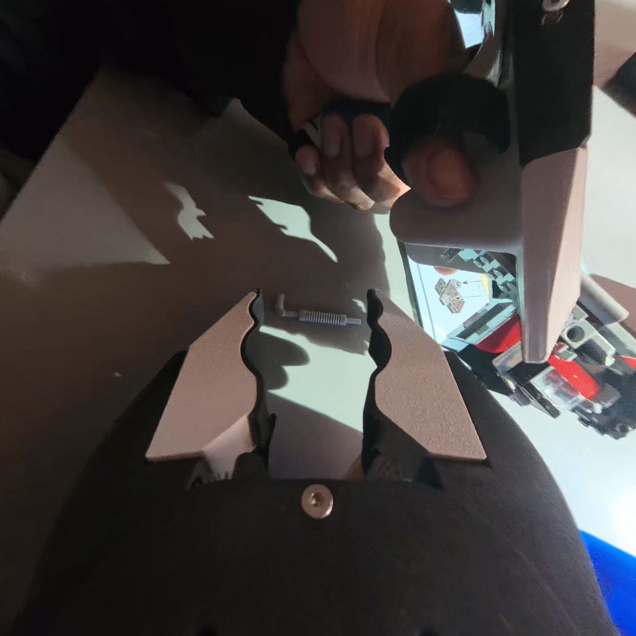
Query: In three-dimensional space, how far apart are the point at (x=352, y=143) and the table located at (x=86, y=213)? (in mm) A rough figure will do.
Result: about 180 millimeters
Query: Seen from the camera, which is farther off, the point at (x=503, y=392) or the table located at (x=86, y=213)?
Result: the table located at (x=86, y=213)
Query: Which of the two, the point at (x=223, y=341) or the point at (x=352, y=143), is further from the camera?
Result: the point at (x=352, y=143)
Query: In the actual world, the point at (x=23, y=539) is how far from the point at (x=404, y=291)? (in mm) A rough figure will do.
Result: about 245 millimeters
